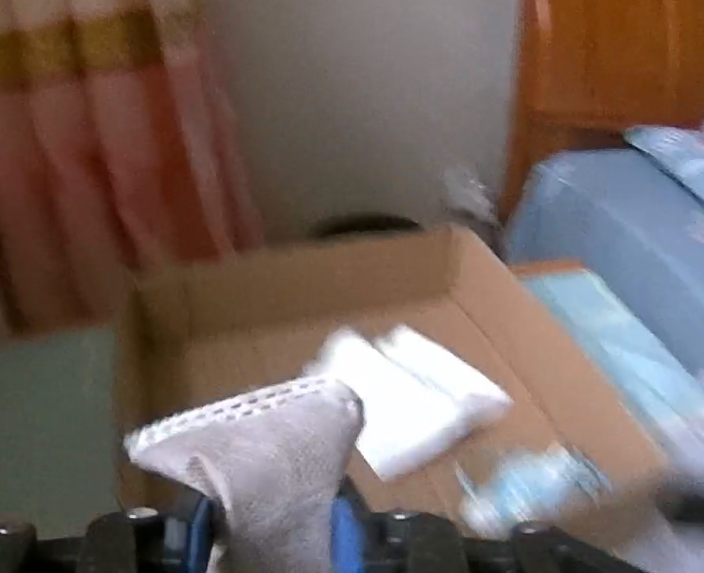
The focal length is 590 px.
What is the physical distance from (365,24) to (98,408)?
3.033ft

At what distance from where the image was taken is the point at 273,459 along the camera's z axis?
133mm

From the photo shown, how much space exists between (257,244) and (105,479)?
0.66 metres

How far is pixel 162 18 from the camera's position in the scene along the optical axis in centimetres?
60.0

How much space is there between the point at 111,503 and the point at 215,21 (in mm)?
894

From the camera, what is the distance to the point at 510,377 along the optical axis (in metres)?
0.39

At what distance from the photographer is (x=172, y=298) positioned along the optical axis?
1.284ft

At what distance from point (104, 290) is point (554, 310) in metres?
0.52

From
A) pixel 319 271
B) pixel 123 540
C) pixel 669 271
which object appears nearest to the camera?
pixel 123 540

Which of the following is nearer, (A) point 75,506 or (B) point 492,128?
(A) point 75,506

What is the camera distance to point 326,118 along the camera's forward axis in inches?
44.52

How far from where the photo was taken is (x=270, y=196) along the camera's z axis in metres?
1.17

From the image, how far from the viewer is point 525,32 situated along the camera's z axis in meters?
1.04

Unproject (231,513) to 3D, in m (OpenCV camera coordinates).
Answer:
(-0.026, 0.050, 0.122)

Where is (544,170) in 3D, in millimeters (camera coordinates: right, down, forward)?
(372, -227, 1085)

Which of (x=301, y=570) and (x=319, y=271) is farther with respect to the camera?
(x=319, y=271)

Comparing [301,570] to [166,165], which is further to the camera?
[166,165]

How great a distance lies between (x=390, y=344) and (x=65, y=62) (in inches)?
18.27

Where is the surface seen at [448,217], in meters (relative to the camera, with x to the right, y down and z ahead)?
(0.222, -0.160, 1.344)

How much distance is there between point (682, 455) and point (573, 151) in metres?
0.88

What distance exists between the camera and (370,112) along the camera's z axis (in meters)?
1.16

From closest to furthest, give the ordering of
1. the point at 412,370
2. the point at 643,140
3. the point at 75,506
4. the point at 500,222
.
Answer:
the point at 75,506 < the point at 412,370 < the point at 643,140 < the point at 500,222

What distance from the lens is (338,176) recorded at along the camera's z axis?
1.20 metres
